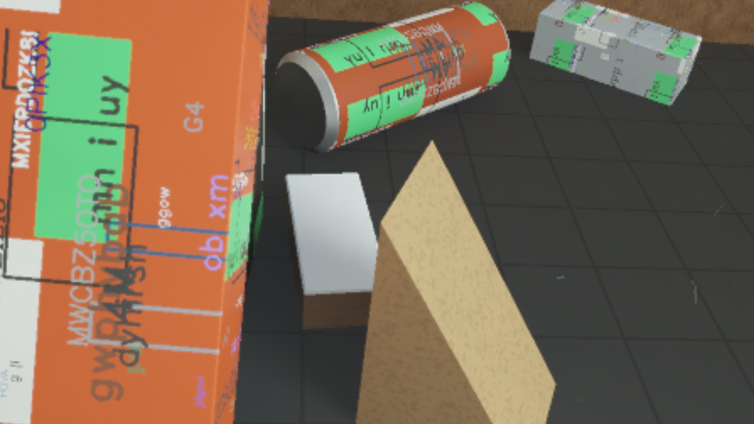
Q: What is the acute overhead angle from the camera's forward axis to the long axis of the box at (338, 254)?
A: Roughly 15°
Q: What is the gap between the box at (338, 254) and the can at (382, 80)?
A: Roughly 3 cm
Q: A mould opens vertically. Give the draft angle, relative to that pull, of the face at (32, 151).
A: Roughly 33°
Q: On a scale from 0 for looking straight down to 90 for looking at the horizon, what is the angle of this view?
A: Roughly 53°
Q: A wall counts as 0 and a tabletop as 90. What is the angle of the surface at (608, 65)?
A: Roughly 0°
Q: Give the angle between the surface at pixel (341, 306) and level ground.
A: Roughly 90°
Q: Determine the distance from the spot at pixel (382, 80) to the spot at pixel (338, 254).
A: Roughly 11 cm
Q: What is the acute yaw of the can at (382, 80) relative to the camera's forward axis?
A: Roughly 45°
